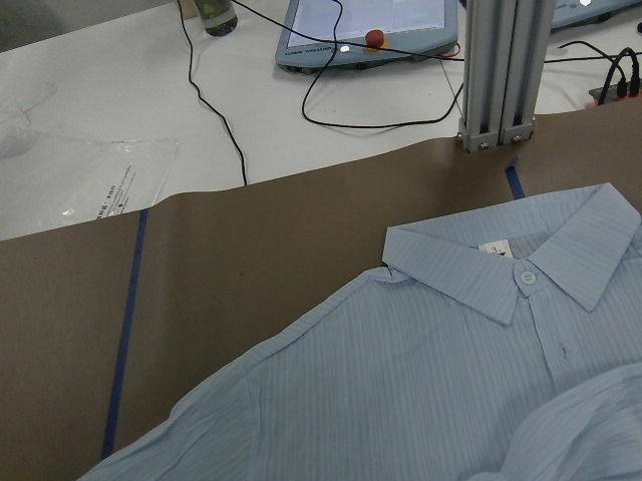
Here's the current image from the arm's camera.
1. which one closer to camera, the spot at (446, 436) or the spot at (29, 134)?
the spot at (446, 436)
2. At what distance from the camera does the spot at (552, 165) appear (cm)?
45.1 cm
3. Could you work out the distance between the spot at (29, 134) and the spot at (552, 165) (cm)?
81.1 cm
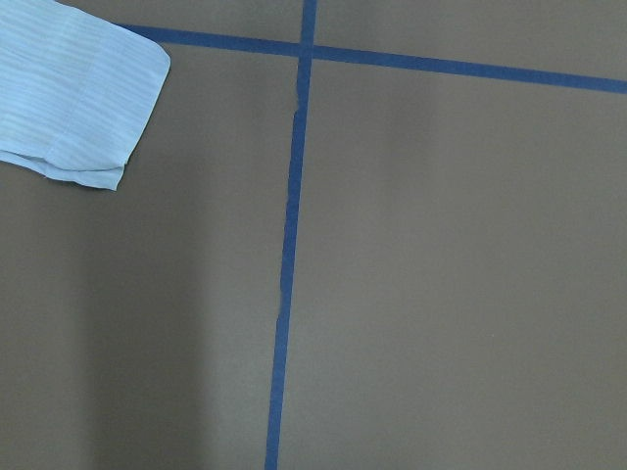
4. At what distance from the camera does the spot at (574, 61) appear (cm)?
35.6 cm
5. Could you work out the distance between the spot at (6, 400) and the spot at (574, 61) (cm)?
51.2 cm
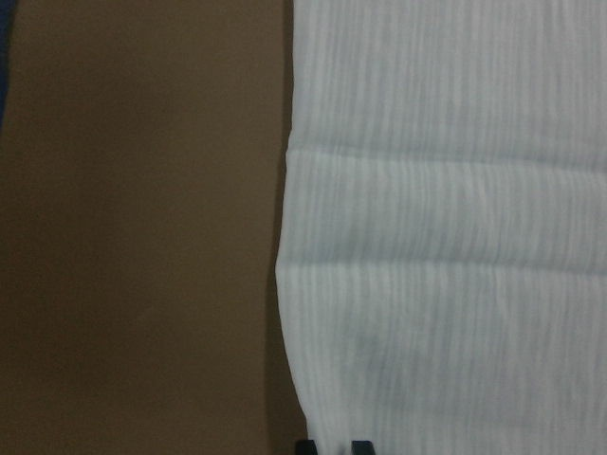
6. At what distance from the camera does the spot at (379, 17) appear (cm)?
17.9 cm
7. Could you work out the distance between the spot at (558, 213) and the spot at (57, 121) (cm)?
19.6 cm
